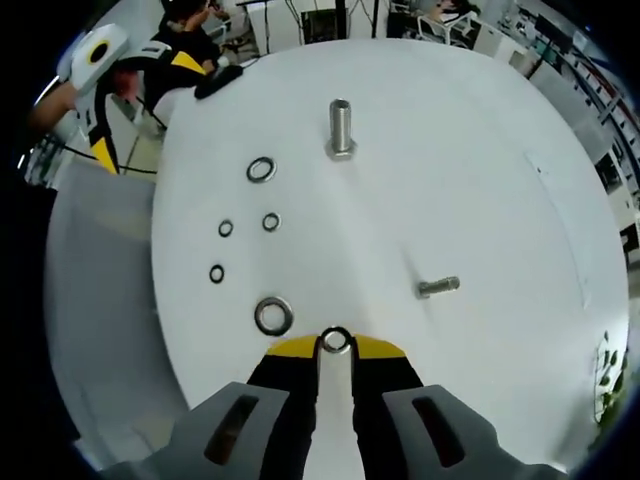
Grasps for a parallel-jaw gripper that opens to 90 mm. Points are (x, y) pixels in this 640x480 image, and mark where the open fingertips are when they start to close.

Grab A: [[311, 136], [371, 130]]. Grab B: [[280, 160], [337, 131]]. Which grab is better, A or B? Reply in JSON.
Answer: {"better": "A", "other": "finger_hits_object"}

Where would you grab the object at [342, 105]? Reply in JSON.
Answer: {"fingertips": [[313, 142], [364, 118]]}

